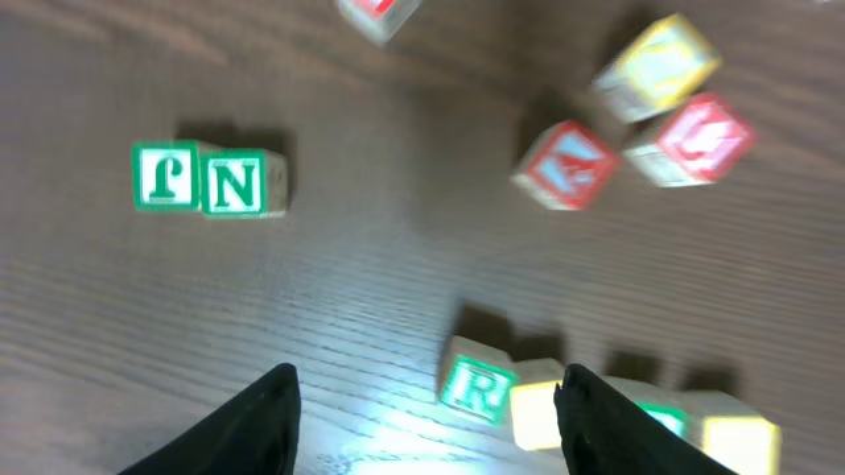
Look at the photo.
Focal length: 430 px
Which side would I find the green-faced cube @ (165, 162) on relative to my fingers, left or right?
I'm going with left.
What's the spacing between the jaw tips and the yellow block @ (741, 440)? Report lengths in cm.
19.1 cm in a straight line.
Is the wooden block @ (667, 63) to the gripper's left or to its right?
Hmm, right.
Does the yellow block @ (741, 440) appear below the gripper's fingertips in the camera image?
Yes.
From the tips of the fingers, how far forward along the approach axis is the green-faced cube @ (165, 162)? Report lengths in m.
That'd be 0.114 m.
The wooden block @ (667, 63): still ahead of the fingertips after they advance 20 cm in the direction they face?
No.
